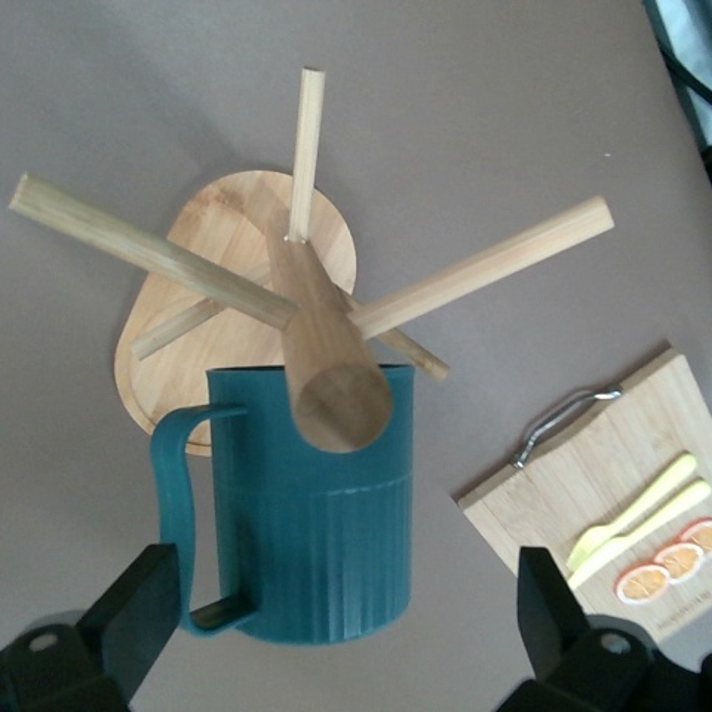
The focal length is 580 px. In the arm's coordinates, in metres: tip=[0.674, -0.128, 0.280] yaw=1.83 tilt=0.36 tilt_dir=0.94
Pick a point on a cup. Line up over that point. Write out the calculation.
Cup: pixel (312, 522)
Spot straight below the gripper: (330, 512)
Error right in the image ≈ -0.006 m
Error up in the image ≈ -0.004 m
Image right, in the arm's axes = (cos(yaw), sin(yaw)) = (cos(1.83), sin(1.83)) = (-0.256, 0.967)
Image up, in the arm's axes = (-sin(yaw), cos(yaw)) = (-0.967, -0.256)
Move = error right × image right + error up × image up = -0.006 × (-0.256, 0.967) + (-0.004) × (-0.967, -0.256) = (0.005, -0.005) m
Target = tip + move = (0.674, -0.128) + (0.005, -0.005) = (0.679, -0.133) m
Length of the move = √(0.005² + (-0.005)²) = 0.007 m
Lined up before the move (within 0.02 m)? 0.007 < 0.02, so yes
